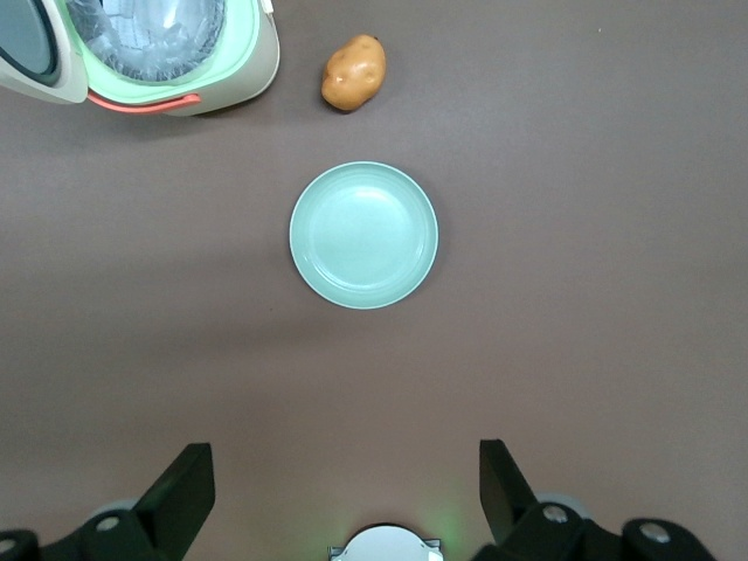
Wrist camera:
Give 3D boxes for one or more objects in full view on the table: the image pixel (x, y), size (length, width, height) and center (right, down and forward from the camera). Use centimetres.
- turquoise plate: [364, 235], [19.7, 19.6, 1.6], [-1.4, -6.1, 62.6] cm

